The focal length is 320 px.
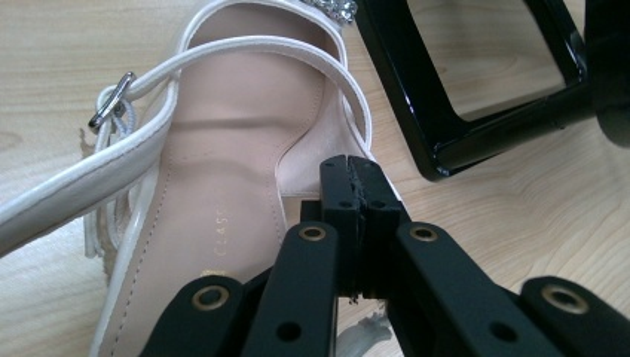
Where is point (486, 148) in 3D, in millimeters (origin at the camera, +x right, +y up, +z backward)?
(89, 16, -167)

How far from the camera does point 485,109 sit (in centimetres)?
24.8

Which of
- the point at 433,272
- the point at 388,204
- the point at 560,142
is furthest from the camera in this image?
the point at 560,142

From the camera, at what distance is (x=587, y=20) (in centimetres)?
11.0

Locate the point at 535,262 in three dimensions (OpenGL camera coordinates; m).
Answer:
(0.157, -0.059, -0.227)

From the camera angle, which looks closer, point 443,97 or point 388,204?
point 388,204

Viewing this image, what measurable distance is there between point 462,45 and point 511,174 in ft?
0.36

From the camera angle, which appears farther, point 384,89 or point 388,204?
point 384,89

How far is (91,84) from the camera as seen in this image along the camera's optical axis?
134mm

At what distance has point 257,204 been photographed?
14.6 centimetres

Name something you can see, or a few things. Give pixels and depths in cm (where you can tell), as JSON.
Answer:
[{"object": "pale sandal", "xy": [223, 207], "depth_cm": 13.6}, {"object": "small metal buckle", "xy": [112, 107]}]

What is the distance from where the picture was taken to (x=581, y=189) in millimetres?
278

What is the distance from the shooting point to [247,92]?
0.16 metres

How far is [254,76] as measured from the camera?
15.8 centimetres

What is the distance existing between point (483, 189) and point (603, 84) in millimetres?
116

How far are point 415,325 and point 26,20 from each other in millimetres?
178

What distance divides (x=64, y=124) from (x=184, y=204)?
2.24 inches

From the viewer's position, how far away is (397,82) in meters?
0.20
